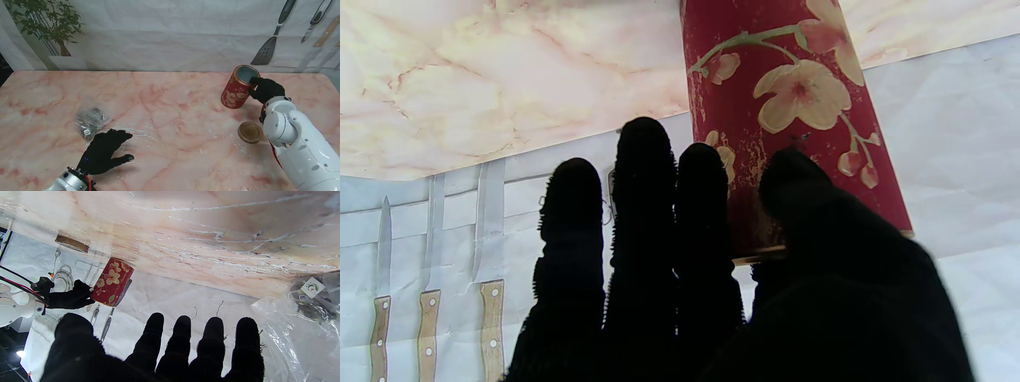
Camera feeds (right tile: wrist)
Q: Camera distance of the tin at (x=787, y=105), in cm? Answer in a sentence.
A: The tin at (x=787, y=105) has a depth from the camera of 11.5 centimeters.
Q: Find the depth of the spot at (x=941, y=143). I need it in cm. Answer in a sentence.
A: Along the camera's viewing axis, the spot at (x=941, y=143) is 36.0 centimeters out.
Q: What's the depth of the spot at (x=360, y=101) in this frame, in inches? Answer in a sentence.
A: The range from the camera to the spot at (x=360, y=101) is 8.9 inches.
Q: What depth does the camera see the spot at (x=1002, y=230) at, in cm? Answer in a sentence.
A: Measured from the camera, the spot at (x=1002, y=230) is 31.8 centimeters away.
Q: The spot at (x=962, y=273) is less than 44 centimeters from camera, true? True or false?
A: true
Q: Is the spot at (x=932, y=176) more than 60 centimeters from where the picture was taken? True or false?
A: false
